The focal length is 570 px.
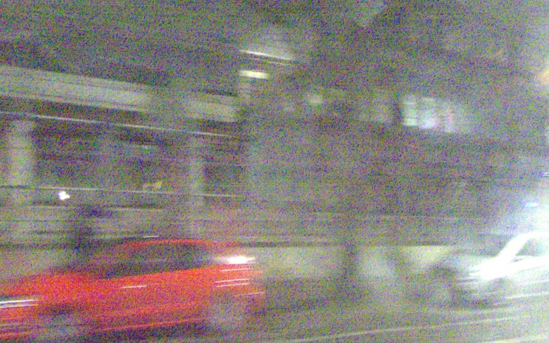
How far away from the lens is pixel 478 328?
8.73 meters

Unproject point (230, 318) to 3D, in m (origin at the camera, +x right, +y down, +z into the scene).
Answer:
(-0.67, 2.17, 8.59)

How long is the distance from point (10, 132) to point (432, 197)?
20721mm

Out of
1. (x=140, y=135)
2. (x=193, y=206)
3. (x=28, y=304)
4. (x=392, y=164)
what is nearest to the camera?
(x=28, y=304)

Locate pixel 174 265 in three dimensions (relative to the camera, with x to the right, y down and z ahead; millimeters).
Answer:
(-1448, 1314, 8183)

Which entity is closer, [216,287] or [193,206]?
[216,287]

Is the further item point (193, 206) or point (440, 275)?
point (193, 206)

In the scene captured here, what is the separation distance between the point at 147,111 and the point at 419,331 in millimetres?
14162

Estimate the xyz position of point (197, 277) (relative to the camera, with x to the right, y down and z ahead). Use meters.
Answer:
(-1.15, 1.51, 8.33)

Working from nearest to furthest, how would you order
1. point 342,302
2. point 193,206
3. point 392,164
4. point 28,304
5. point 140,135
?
point 28,304 < point 342,302 < point 193,206 < point 140,135 < point 392,164

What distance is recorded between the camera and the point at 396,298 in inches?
435

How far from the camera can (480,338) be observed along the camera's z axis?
304 inches

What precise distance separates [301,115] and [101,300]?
58.6 ft

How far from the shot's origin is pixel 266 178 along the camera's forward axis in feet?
76.5

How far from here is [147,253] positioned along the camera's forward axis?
26.2ft

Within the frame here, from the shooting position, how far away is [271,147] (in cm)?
2541

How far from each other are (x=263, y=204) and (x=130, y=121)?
28.0ft

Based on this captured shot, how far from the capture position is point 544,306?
11.3 metres

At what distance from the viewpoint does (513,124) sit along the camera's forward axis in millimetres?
21064

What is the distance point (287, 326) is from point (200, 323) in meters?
1.43

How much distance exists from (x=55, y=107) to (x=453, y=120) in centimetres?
2148

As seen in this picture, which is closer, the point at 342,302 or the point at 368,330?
the point at 368,330

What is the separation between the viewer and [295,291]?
37.3ft
